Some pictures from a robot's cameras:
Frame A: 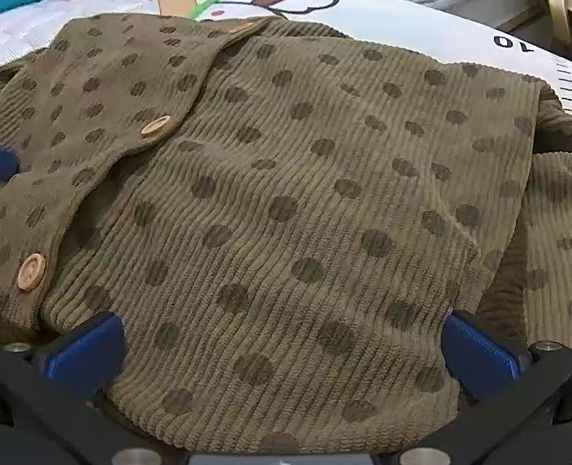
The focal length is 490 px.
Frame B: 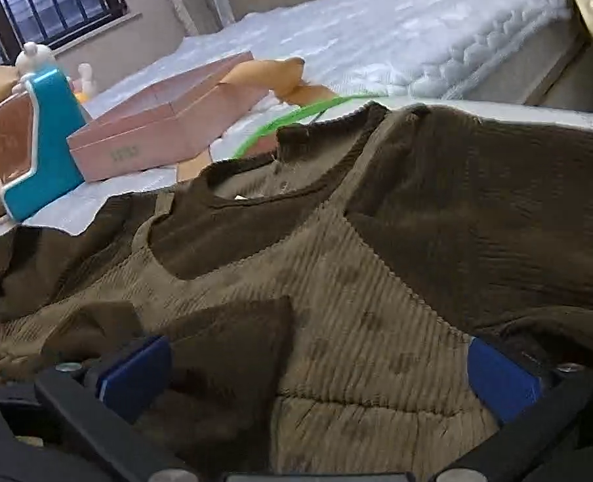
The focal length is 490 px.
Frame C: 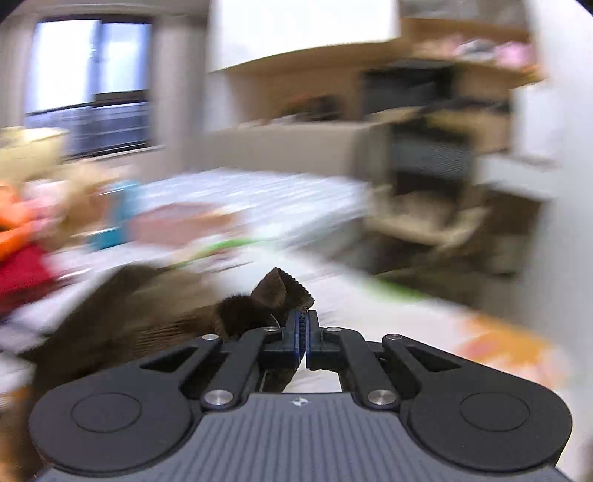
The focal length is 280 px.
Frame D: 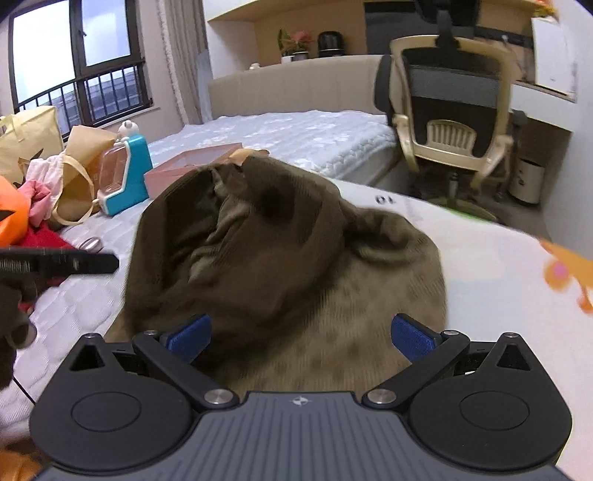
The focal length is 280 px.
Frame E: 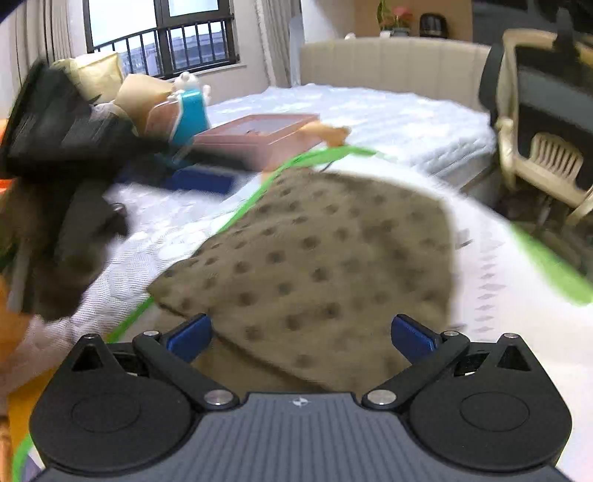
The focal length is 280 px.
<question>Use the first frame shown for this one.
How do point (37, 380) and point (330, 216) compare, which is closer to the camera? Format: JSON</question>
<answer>{"value": "point (37, 380)"}</answer>
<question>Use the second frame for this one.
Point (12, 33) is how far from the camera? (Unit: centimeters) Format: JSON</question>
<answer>{"value_cm": 206.7}</answer>
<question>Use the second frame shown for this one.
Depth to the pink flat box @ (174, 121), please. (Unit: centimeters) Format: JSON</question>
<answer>{"value_cm": 49.7}</answer>
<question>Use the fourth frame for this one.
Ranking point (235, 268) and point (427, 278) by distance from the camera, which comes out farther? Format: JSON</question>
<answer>{"value": "point (235, 268)"}</answer>
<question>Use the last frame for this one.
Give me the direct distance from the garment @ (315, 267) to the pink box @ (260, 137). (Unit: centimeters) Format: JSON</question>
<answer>{"value_cm": 33.3}</answer>
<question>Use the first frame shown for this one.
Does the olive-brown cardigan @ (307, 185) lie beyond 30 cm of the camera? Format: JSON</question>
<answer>{"value": false}</answer>
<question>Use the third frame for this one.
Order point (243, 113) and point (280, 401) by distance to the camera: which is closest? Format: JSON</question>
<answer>{"value": "point (280, 401)"}</answer>
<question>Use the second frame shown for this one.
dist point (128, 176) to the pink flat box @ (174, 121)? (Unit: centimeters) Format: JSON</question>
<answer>{"value_cm": 9.8}</answer>
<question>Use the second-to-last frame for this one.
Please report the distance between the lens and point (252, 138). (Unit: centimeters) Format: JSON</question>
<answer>{"value_cm": 100.4}</answer>
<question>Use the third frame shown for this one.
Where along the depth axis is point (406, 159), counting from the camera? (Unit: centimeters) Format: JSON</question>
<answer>{"value_cm": 100.1}</answer>
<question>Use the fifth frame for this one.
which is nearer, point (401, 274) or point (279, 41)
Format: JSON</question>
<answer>{"value": "point (401, 274)"}</answer>
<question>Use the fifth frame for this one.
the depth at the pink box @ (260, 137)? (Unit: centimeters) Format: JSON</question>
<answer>{"value_cm": 43.5}</answer>
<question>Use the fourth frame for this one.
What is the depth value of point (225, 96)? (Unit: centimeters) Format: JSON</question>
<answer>{"value_cm": 174.4}</answer>
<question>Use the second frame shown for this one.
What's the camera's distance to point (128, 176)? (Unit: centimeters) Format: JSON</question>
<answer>{"value_cm": 54.6}</answer>
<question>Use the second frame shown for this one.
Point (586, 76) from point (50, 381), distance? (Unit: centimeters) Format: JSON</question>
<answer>{"value_cm": 114.5}</answer>
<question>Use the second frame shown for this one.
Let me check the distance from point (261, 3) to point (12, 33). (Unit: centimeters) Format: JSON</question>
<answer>{"value_cm": 136.7}</answer>
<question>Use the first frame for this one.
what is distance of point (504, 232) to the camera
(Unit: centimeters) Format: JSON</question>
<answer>{"value_cm": 16.3}</answer>
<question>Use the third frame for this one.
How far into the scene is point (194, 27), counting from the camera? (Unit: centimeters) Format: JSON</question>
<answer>{"value_cm": 206.9}</answer>
